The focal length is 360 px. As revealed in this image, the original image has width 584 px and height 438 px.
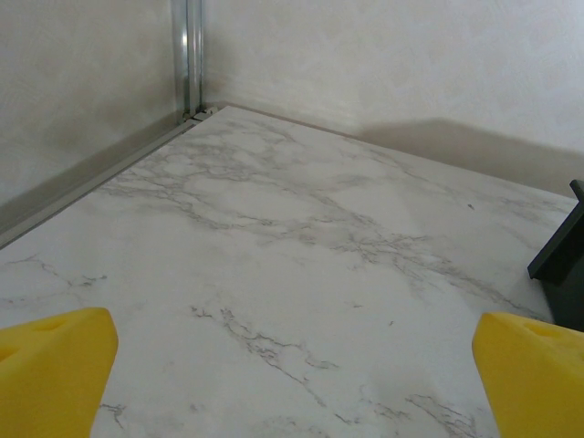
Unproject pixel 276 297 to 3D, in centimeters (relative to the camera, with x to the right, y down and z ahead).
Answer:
(-1.0, 5.5, 24.6)

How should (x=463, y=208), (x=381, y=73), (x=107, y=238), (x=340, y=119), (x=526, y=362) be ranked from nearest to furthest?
(x=526, y=362) → (x=107, y=238) → (x=463, y=208) → (x=381, y=73) → (x=340, y=119)

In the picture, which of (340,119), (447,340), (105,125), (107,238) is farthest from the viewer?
(340,119)

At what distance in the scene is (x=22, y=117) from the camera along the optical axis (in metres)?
0.306

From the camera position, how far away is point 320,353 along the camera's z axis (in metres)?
0.215

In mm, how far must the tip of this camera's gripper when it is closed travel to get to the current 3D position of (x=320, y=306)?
154

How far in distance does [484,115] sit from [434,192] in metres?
0.122

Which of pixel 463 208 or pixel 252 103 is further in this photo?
pixel 252 103

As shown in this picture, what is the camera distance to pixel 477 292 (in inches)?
10.84

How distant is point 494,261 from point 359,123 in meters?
0.251

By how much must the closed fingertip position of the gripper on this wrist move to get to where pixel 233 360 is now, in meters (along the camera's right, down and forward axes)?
(-0.034, 0.053, 0.109)

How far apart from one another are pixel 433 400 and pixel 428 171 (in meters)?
0.290

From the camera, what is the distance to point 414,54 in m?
0.411

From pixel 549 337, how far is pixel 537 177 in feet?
1.475

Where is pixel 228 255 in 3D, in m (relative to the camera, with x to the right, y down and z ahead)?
(-0.047, 0.029, 0.272)

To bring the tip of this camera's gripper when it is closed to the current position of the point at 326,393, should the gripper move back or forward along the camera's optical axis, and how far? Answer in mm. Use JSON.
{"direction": "forward", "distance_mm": 101}

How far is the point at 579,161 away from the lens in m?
0.415

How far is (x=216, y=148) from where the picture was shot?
404 mm

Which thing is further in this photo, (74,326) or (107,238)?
(107,238)

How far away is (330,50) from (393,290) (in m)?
0.316

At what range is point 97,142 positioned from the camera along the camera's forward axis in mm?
394

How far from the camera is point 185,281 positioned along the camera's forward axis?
9.68 inches

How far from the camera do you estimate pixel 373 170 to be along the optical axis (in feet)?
1.352

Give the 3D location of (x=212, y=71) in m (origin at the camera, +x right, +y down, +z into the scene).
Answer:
(-0.113, -0.209, 0.510)

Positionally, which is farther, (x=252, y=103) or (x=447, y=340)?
(x=252, y=103)

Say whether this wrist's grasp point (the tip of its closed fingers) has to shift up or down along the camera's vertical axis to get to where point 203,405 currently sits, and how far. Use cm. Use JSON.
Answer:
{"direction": "down", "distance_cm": 6.7}

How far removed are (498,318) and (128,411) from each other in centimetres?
17.5
